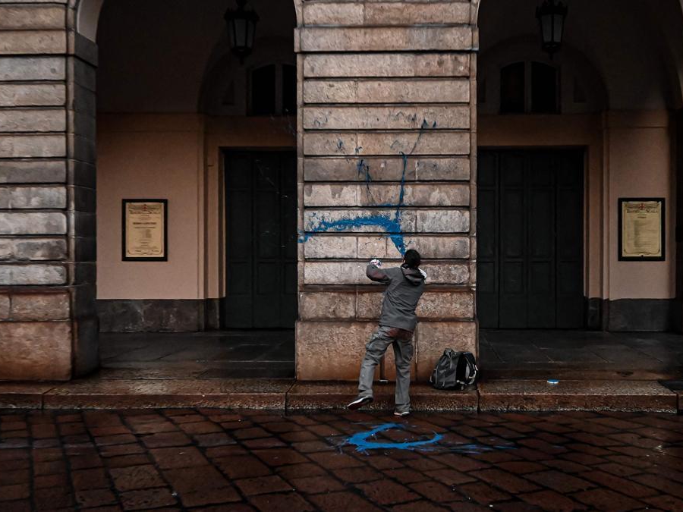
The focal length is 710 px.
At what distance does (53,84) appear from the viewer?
8834 mm

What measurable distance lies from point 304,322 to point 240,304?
4.74m

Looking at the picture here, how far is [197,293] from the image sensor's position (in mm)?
12539

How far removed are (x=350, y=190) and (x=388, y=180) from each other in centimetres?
46

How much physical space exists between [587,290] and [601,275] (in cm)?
34

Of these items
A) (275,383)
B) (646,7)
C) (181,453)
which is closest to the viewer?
(181,453)

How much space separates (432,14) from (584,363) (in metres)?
4.78

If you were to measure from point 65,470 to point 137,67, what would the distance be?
873cm

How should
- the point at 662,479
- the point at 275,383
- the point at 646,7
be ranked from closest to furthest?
the point at 662,479 → the point at 275,383 → the point at 646,7

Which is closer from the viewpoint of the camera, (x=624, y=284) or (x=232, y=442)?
(x=232, y=442)

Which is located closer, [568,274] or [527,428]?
[527,428]

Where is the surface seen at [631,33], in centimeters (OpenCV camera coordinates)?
(499, -383, 1196)

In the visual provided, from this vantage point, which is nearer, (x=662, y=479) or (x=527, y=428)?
(x=662, y=479)

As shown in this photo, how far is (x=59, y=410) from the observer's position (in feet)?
25.8

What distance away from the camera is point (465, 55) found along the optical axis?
27.5 ft

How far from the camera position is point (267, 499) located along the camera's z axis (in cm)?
481

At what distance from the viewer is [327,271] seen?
8486 mm

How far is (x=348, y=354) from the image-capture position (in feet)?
27.3

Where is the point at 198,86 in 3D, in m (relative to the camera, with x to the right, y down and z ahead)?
(-2.46, -2.92, 12.47)

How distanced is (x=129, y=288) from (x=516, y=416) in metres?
7.79

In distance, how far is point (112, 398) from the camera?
786 cm

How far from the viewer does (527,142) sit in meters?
12.3

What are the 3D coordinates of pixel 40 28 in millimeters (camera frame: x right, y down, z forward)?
(-3628, -2752, 8835)
